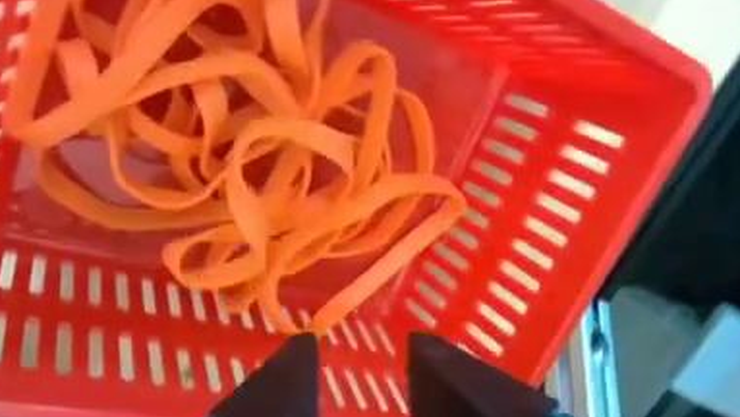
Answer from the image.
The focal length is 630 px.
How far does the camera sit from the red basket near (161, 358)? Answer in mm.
143
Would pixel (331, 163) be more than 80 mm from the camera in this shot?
yes
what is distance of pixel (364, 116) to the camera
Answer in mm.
169
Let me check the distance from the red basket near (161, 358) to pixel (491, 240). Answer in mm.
99
